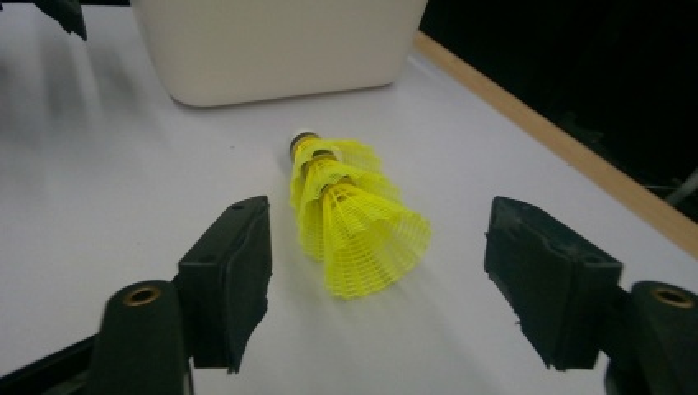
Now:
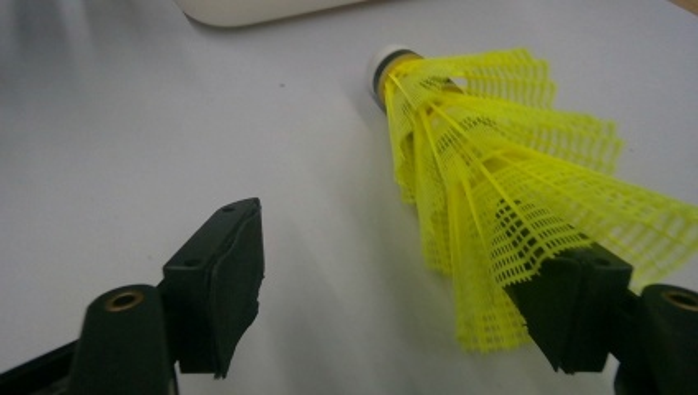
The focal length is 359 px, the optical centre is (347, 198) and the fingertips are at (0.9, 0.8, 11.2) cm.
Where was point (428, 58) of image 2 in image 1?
[322, 138]
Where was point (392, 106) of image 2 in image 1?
[296, 164]
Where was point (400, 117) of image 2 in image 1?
[300, 171]
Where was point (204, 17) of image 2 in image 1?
[184, 99]
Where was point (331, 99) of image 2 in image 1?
[263, 158]
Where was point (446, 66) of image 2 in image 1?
[328, 144]
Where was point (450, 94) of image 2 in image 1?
[328, 160]
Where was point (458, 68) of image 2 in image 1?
[330, 146]
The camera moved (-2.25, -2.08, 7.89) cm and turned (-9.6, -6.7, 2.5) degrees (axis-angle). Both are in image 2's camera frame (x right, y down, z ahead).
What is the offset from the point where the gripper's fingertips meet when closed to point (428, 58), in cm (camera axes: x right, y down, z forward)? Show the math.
In image 1: (322, 138)
Lens distortion: small
With the camera's turn undone = (322, 138) rotated by (9.6, 6.7, -2.5) degrees = (360, 74)
Shift in x = 360 - 428 = -68 px
Pixels from centre = 360 - 347 = 13 px
Depth = (focal length · move right - pixels from centre · move ahead) / shift = (359 · (-2.25) - 13 · 7.89) / (-68) = (-807.75 - 102.57) / (-68) = -910.32 / (-68) = 13.4 cm
Right of the camera = (x - centre x) · depth / focal length = (428 - 347) · 13.4 / 359 = 3.0 cm
Down from the camera = (y - centre y) · depth / focal length = (58 - 198) · 13.4 / 359 = -5.2 cm
From the fingertips = (right, down, depth) - fingertips = (3.0, -5.2, 13.4) - (0.9, 0.8, 11.2) = (2.1, -6.0, 2.2) cm
Between the fingers? no
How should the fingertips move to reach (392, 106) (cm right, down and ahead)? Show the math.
In image 1: (296, 164)
Lens distortion: small
With the camera's turn undone = (296, 164) rotated by (9.6, 6.7, -2.5) degrees = (335, 104)
Shift in x = 335 - 392 = -57 px
Pixels from centre = 335 - 347 = -12 px
Depth = (focal length · move right - pixels from centre · move ahead) / shift = (359 · (-2.25) - (-12) · 7.89) / (-57) = (-807.75 - (-94.68)) / (-57) = -713.07 / (-57) = 12.5 cm
Right of the camera = (x - centre x) · depth / focal length = (392 - 347) · 12.5 / 359 = 1.6 cm
Down from the camera = (y - centre y) · depth / focal length = (106 - 198) · 12.5 / 359 = -3.2 cm
From the fingertips = (right, down, depth) - fingertips = (1.6, -3.2, 12.5) - (0.9, 0.8, 11.2) = (0.7, -4.0, 1.3) cm
Between the fingers? no
